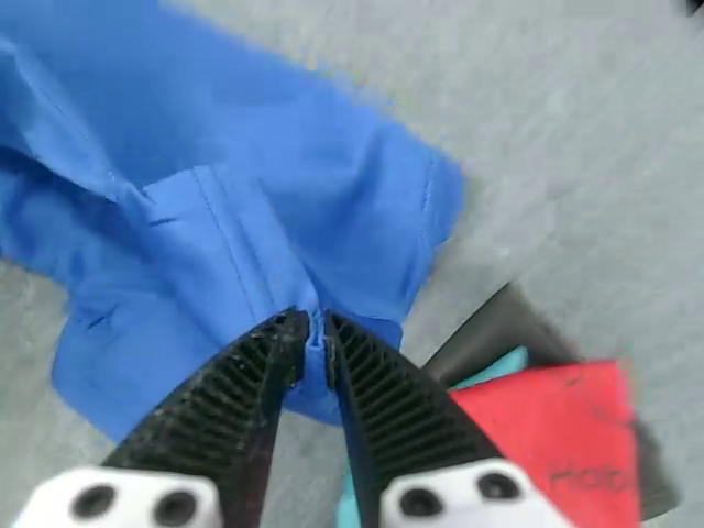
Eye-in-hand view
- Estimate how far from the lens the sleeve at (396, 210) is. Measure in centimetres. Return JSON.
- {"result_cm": 26.3}
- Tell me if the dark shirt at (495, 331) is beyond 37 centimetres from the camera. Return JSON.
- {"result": false}
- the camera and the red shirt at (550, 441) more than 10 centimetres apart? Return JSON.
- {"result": true}
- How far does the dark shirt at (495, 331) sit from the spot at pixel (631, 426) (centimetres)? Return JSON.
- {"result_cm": 10.9}
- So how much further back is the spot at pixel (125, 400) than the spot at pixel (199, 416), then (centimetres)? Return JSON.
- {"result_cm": 16.1}
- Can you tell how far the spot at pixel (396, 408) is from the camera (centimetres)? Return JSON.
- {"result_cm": 9.7}
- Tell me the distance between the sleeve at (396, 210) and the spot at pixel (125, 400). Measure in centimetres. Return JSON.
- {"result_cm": 16.9}
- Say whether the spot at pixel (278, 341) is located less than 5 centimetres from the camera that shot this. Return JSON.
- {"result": false}
